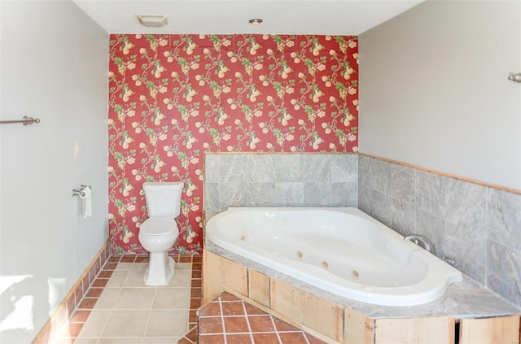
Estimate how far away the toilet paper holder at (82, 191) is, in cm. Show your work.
Edge pixels: (71, 191), (90, 191)
True size ≈ 14.2 cm
Size in the image = 90 - 71 = 19 px
Focal length ≈ 380 px
Distance from the camera = focal length · true size / size in the image = 380 · 14.2 / 19 = 284.0 cm
